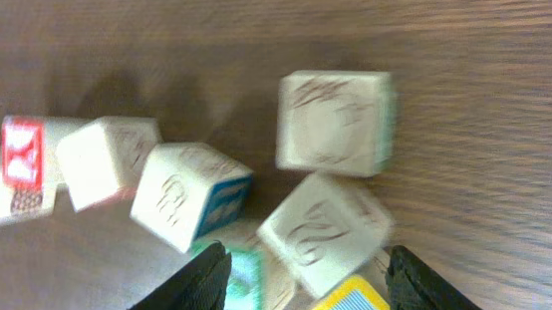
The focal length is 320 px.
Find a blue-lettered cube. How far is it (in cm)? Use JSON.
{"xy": [194, 183], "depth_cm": 11.6}
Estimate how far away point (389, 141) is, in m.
0.122
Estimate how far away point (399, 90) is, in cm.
12.1
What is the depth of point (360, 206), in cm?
10.3
